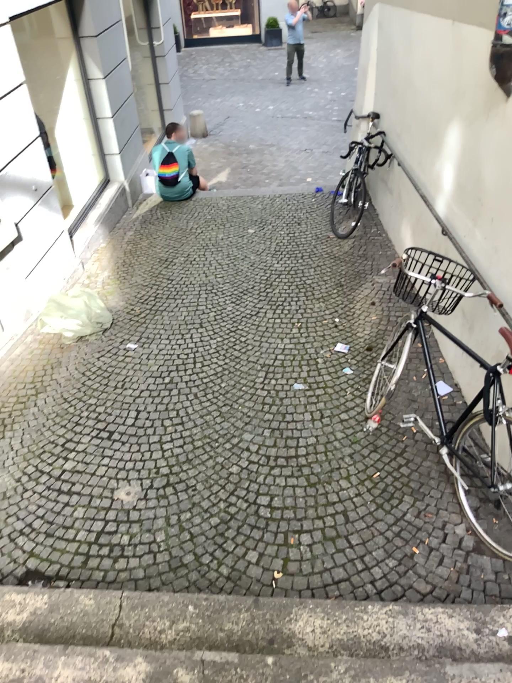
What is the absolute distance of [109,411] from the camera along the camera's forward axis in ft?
11.9

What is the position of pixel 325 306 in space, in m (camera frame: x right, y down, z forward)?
(0.58, -0.22, 4.63)

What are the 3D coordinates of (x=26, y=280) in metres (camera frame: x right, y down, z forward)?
(-1.74, -0.41, 4.32)

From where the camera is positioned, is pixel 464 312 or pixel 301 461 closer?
pixel 301 461

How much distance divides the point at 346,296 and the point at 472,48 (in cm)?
210

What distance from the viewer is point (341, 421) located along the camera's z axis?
346 centimetres

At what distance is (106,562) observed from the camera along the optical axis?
107 inches

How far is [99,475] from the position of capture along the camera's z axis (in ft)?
10.4

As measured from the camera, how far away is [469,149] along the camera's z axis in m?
3.25

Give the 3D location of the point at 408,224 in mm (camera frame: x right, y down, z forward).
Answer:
(1238, -889, 4586)

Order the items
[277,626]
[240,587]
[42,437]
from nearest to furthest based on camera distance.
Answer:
[277,626], [240,587], [42,437]

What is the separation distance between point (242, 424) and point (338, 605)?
135 cm

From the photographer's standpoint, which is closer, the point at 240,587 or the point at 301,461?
the point at 240,587

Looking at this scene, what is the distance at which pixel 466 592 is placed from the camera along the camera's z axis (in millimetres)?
2465

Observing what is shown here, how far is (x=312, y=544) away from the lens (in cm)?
274

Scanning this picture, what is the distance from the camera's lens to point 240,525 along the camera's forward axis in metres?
2.86

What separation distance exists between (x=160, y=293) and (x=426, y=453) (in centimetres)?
268

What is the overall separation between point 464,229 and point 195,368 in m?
1.99

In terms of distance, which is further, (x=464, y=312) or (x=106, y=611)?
(x=464, y=312)

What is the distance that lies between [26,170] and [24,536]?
2670mm

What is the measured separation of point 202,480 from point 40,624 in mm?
1100

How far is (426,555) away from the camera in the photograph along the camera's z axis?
2648 mm

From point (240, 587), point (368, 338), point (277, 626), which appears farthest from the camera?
point (368, 338)
